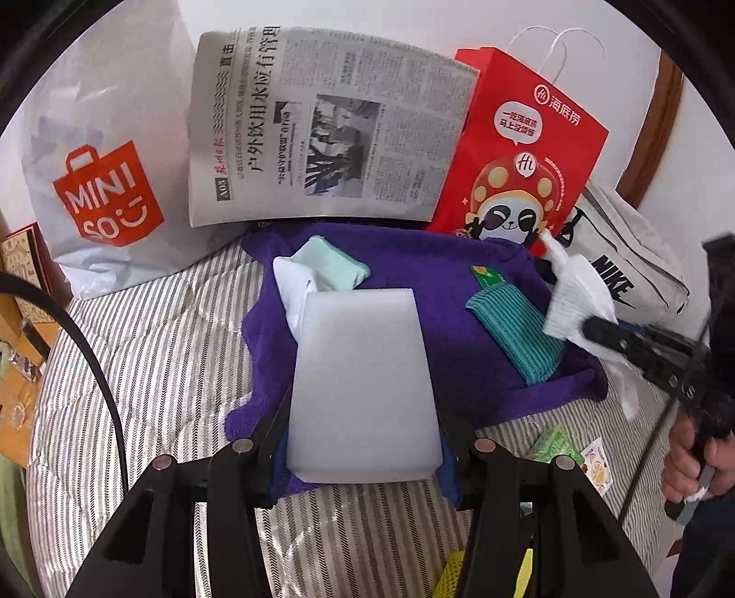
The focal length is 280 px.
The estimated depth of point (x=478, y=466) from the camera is 2.7 inches.
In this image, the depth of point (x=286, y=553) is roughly 5.0 inches.
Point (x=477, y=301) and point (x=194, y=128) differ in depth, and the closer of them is point (x=194, y=128).
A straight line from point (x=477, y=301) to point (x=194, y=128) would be 11.9 inches long.
